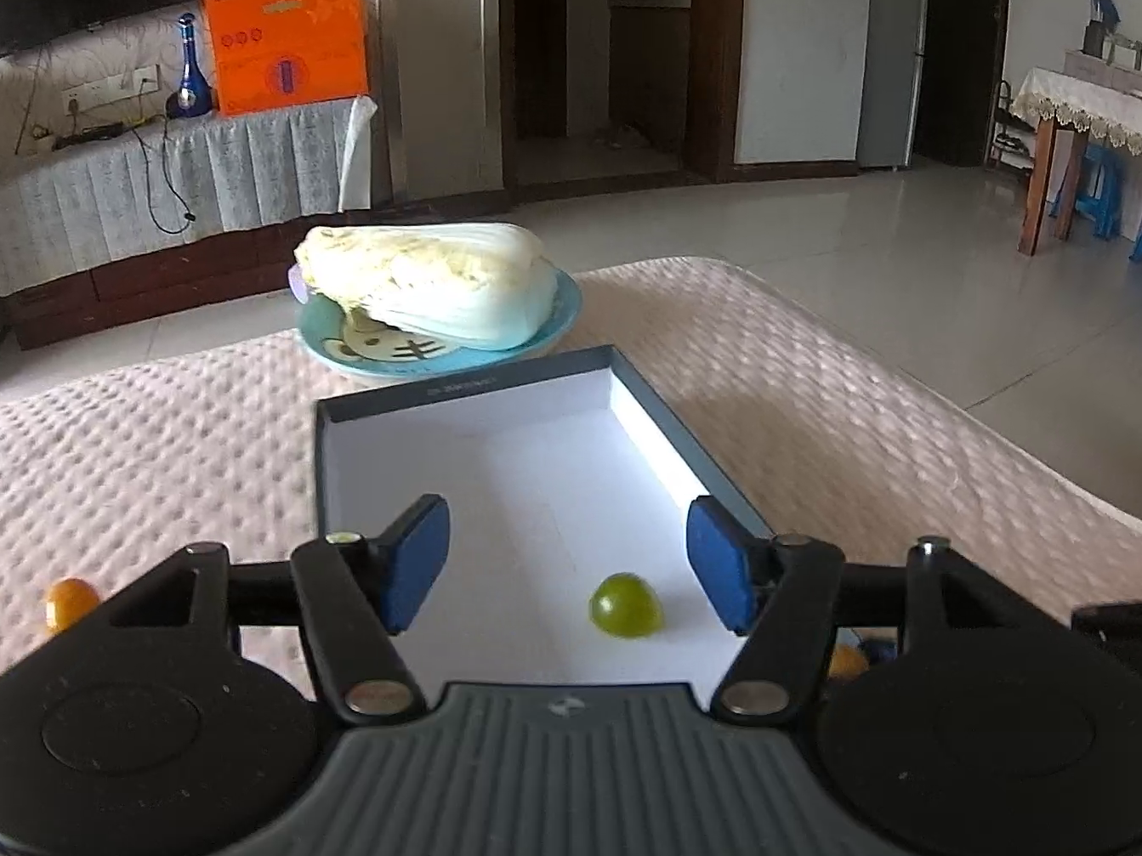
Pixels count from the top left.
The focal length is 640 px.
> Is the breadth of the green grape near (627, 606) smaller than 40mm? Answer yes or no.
yes
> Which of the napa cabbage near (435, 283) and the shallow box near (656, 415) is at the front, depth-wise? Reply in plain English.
The shallow box is in front.
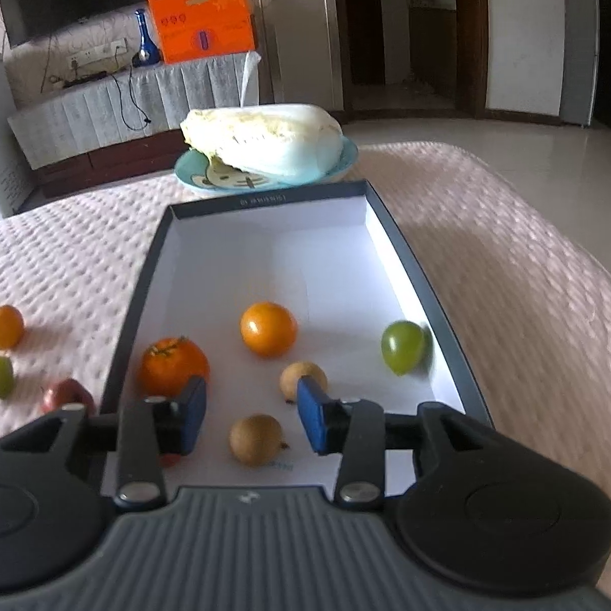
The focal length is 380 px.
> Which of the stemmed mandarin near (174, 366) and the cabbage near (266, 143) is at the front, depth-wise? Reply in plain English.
The stemmed mandarin is in front.
